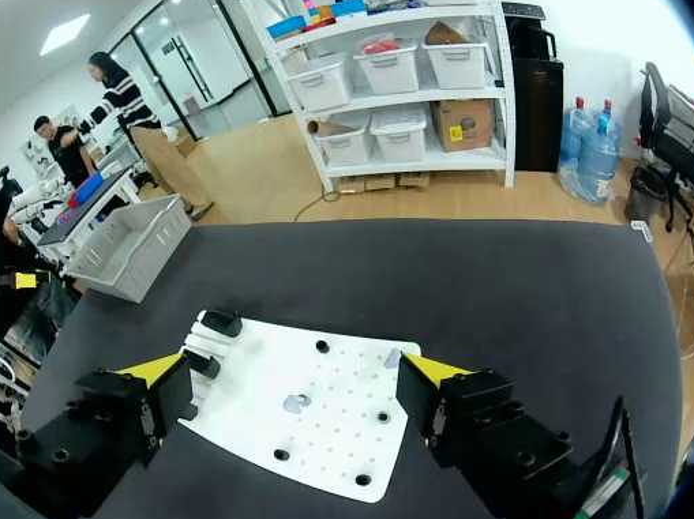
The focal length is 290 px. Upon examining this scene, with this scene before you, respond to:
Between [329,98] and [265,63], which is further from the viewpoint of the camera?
[265,63]

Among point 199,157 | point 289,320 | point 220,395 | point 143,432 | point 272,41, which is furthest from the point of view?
point 199,157

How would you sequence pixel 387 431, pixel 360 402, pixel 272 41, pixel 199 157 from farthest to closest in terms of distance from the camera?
pixel 199 157 → pixel 272 41 → pixel 360 402 → pixel 387 431

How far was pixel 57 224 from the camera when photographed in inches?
49.92

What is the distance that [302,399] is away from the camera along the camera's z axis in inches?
9.61

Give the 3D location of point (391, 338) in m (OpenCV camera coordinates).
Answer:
(0.047, 0.080, 0.287)

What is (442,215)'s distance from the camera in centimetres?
145.1

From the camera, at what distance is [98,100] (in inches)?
101.33

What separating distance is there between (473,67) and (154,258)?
1.402 metres

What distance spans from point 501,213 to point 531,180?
397 millimetres

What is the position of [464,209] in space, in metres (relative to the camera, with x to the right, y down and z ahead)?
(0.633, -0.264, 1.441)

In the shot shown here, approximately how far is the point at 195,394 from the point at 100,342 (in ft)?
1.024

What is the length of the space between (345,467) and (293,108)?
1595mm

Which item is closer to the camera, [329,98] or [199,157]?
[329,98]

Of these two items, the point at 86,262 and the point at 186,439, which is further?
the point at 86,262

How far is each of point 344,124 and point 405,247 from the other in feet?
4.648

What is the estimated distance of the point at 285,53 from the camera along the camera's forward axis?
1.240 meters

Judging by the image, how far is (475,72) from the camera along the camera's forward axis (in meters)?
1.025

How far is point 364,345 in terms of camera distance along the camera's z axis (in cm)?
28.5

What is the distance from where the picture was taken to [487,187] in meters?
1.500

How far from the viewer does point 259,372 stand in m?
0.289

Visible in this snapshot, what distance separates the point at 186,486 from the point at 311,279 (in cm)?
30.5

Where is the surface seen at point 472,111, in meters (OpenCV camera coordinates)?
(0.695, -0.774, 1.287)
